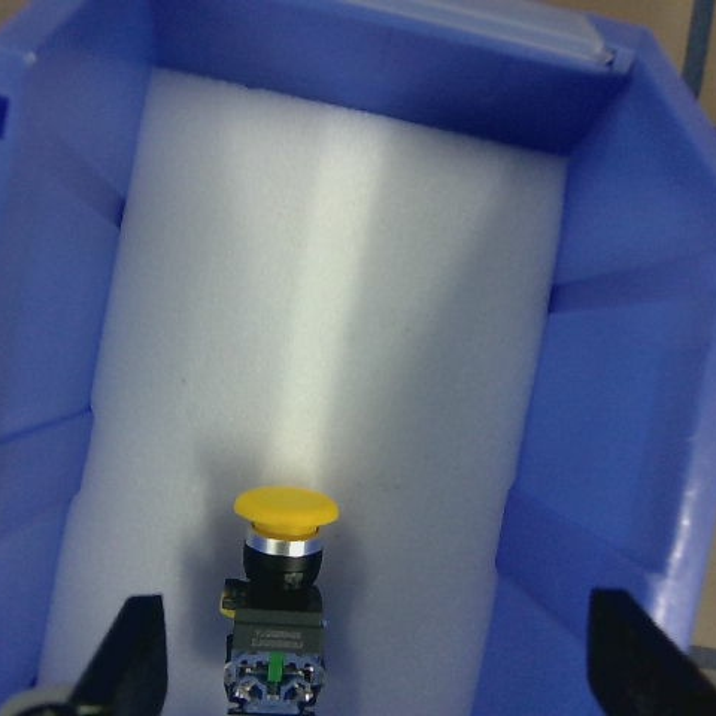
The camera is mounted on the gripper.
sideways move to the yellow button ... 2.7 cm left
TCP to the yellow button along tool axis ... 11.4 cm
